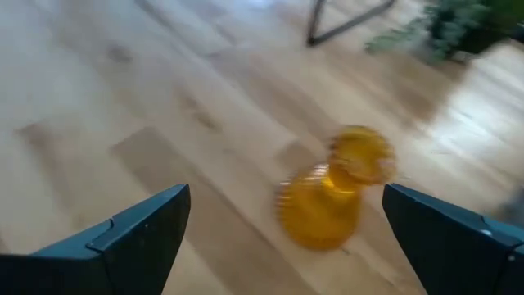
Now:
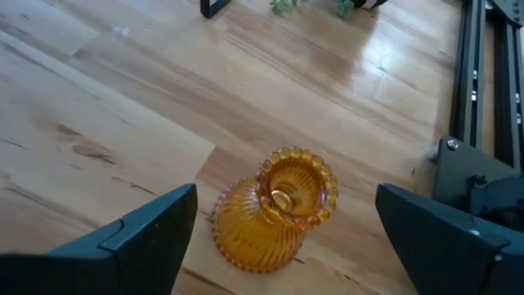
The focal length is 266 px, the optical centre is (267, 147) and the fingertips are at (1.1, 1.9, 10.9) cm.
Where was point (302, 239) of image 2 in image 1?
[353, 230]
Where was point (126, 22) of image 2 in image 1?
[250, 41]
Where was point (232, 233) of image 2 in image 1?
[291, 203]
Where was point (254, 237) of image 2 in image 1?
[309, 209]
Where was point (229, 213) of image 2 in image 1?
[292, 187]
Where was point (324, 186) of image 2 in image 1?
[385, 160]
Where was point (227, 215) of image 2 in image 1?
[289, 188]
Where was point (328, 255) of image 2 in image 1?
[374, 257]
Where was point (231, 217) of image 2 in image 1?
[292, 190]
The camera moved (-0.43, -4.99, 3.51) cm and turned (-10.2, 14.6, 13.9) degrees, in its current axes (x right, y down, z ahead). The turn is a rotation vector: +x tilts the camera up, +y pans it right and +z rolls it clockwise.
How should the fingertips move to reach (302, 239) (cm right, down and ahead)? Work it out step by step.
Match in image 1: (353, 230)
Lens distortion: small
Corrected for the turn = (353, 230) rotated by (10.2, -14.6, -13.9) degrees = (292, 164)
Shift in y = 164 - 239 = -75 px
Pixels from centre = 164 - 147 = 17 px
Depth = (focal length * move down - pixels from centre * move ahead) / shift = (266 * (-4.99) - 17 * 3.51) / (-75) = (-1327.34 - 59.67) / (-75) = -1387.01 / (-75) = 18.5 cm
Right of the camera = (x - centre x) * depth / focal length = (302 - 267) * 18.5 / 266 = 2.4 cm
Down from the camera = (y - centre y) * depth / focal length = (239 - 147) * 18.5 / 266 = 6.4 cm
Offset = (right, down, depth) - fingertips = (2.4, 6.4, 18.5) - (1.1, 1.9, 10.9) = (1.3, 4.5, 7.6) cm
Between the fingers? no
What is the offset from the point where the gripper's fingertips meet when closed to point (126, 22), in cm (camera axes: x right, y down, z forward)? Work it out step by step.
Match in image 1: (250, 41)
Lens distortion: small
Corrected for the turn = (250, 41) rotated by (10.2, -14.6, -13.9) degrees = (138, -10)
Shift in y = -10 - 22 = -32 px
Pixels from centre = -10 - 147 = -157 px
Depth = (focal length * move down - pixels from centre * move ahead) / shift = (266 * (-4.99) - (-157) * 3.51) / (-32) = (-1327.34 - (-551.07)) / (-32) = -776.27 / (-32) = 24.3 cm
Right of the camera: about -13.1 cm
Down from the camera: about -11.5 cm
Offset = (right, down, depth) - fingertips = (-13.1, -11.5, 24.3) - (1.1, 1.9, 10.9) = (-14.2, -13.4, 13.4) cm
Between the fingers? no
